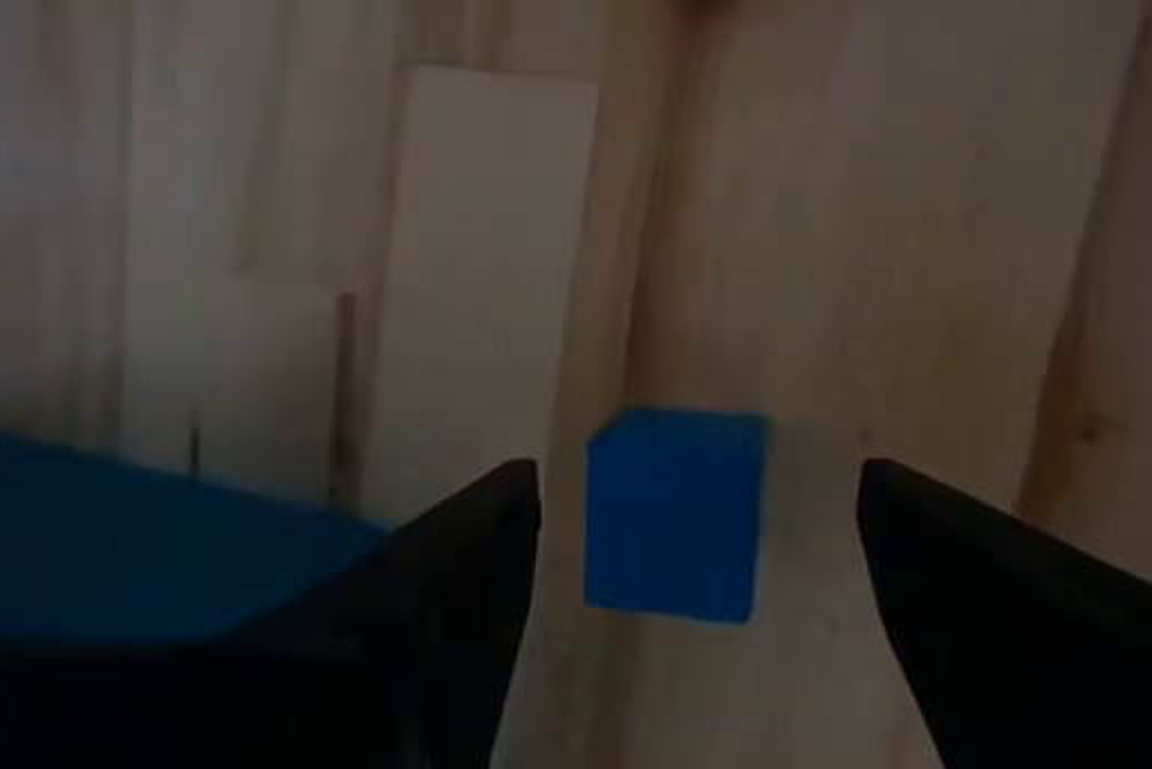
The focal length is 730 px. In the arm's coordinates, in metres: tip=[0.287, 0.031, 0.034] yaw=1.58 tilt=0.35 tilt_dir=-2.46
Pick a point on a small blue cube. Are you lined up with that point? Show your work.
Small blue cube: at (680, 512)
Going straight down, the gripper lands at: (712, 487)
Gap right in the image ≈ -0.005 m
Gap up in the image ≈ -0.005 m
Image right, in the arm's axes = (cos(yaw), sin(yaw)) = (cos(1.58), sin(1.58)) = (-0.009, 1.000)
Image up, in the arm's axes = (-sin(yaw), cos(yaw)) = (-1.000, -0.009)
Move = gap right × image right + gap up × image up = -0.005 × (-0.009, 1.000) + (-0.005) × (-1.000, -0.009) = (0.005, -0.005) m
New position = tip + move = (0.287, 0.031) + (0.005, -0.005) = (0.292, 0.026) m
Distance to move = √(0.005² + (-0.005)²) = 0.007 m
Lined up (within 0.02 m)? 0.007 < 0.02, so yes
